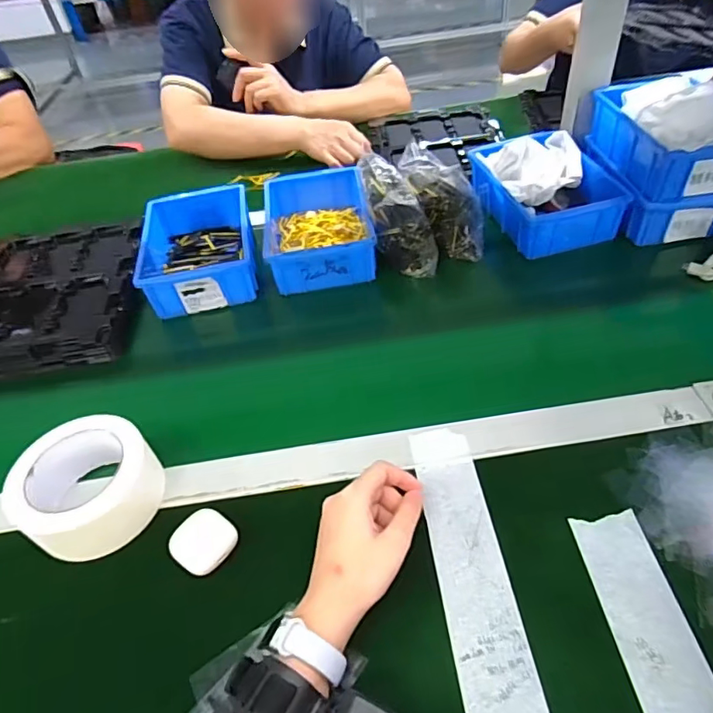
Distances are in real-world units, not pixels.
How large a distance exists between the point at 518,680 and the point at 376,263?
1.544ft

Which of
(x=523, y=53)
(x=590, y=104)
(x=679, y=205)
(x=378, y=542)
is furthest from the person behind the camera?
(x=523, y=53)

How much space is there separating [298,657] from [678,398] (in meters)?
0.406

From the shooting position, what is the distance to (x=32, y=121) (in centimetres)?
107.8

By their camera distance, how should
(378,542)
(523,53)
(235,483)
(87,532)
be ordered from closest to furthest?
(378,542) < (87,532) < (235,483) < (523,53)

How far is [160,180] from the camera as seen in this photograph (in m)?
1.040

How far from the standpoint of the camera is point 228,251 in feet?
2.439

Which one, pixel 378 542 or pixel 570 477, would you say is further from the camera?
pixel 570 477

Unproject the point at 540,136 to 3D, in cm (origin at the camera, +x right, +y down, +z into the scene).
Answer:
(26.1, -31.1, 73.4)

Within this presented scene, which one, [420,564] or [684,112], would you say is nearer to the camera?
[420,564]

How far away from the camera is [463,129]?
3.069ft

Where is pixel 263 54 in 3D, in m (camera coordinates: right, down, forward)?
(-0.185, -0.604, 1.050)

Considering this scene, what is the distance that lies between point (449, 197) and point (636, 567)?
45.2cm

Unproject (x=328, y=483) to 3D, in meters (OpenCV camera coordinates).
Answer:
(-0.023, 0.111, 0.453)

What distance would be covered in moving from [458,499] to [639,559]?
0.141 metres

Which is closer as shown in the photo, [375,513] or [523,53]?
[375,513]

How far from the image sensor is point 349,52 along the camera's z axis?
1062mm

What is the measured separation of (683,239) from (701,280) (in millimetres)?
56

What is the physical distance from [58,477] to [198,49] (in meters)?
0.847

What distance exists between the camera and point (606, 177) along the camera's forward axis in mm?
666

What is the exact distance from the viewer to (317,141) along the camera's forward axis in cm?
86.1

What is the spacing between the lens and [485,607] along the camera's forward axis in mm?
375

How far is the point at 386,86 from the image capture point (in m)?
1.030
